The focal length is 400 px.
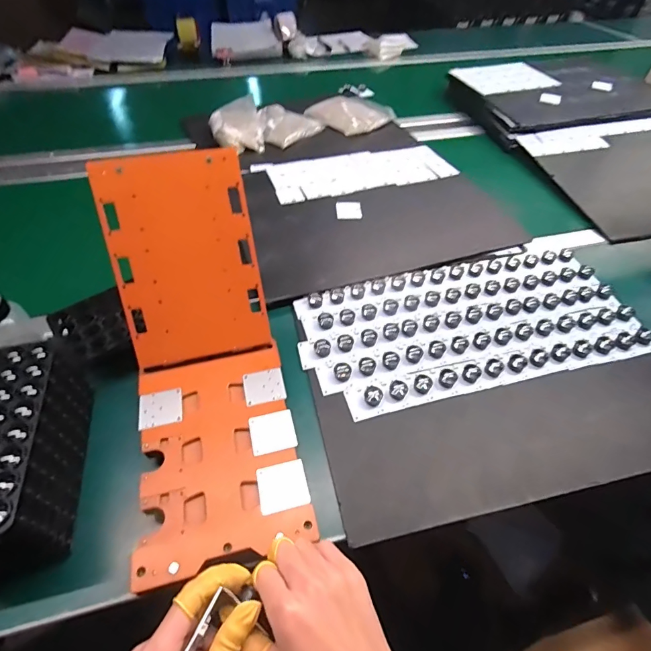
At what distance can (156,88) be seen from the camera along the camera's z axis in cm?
124.6

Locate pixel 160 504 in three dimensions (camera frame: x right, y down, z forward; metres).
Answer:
(-0.163, 0.177, 0.392)

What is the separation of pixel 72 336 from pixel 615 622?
1.081 m

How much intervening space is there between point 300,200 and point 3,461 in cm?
58.6

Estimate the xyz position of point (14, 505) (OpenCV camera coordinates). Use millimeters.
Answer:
(-251, 145, 320)

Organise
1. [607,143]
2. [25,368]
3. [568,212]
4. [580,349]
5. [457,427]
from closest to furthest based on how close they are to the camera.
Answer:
1. [25,368]
2. [457,427]
3. [580,349]
4. [568,212]
5. [607,143]

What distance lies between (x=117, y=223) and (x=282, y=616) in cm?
40.9

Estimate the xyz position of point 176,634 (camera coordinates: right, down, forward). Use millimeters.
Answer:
(-100, 207, 265)

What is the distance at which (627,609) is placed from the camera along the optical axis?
2.644 ft

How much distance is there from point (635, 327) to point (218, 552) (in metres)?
0.621

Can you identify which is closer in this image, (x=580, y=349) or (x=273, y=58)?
(x=580, y=349)

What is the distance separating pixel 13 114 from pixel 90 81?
23.6 centimetres

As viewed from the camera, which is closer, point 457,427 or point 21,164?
point 457,427

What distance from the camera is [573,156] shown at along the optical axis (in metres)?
0.871

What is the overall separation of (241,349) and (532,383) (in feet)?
1.250

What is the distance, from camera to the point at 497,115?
94.0cm

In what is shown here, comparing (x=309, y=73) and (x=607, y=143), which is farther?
(x=309, y=73)

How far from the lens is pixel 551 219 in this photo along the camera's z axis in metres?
0.758

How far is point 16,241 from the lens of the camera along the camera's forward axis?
2.655 feet

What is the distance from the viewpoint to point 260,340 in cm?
50.1

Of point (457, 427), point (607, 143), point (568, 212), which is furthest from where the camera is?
point (607, 143)

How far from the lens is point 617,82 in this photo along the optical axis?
3.422ft

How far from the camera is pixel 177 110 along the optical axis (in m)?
1.290
